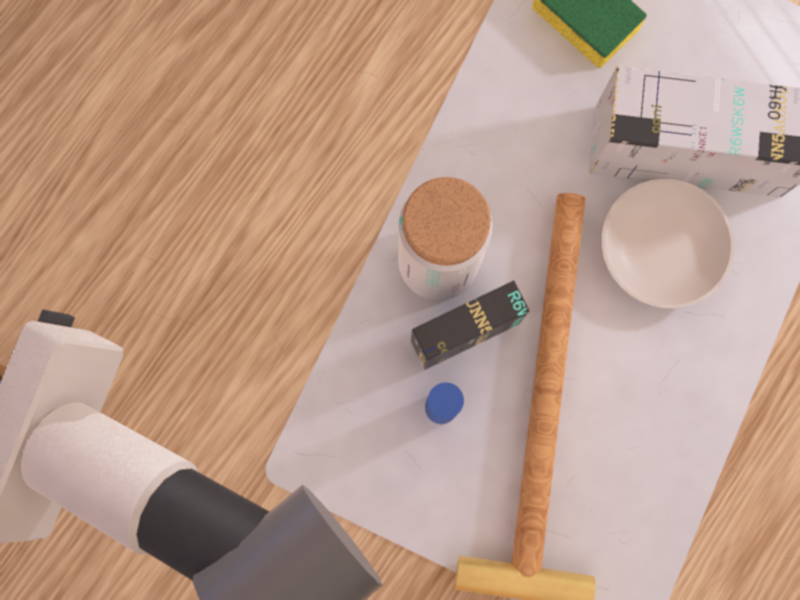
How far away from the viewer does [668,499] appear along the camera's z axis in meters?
0.841

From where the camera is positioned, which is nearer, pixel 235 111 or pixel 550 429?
pixel 550 429

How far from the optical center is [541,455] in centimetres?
82.2

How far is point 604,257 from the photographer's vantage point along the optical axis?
0.854m

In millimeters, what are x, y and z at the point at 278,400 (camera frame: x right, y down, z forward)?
(-103, 85, 857)

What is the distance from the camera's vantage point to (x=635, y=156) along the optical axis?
0.832 meters

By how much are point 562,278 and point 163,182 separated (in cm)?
35.8

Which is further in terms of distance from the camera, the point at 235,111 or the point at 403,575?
the point at 235,111

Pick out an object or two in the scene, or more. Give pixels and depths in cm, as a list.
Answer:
- bowl (668, 243): 87.5 cm
- hammer (540, 438): 82.5 cm

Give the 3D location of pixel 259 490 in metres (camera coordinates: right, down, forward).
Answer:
(-0.117, 0.159, 0.844)

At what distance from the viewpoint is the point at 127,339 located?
86.5 centimetres

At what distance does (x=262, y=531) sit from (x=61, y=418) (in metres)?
0.124

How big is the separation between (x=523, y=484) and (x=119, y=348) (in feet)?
1.340

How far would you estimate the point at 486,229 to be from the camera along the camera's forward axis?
0.728 metres

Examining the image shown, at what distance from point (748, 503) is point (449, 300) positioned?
0.991ft

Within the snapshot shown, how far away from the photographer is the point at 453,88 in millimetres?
904

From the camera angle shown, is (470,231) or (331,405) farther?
(331,405)

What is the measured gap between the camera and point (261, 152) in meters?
0.895
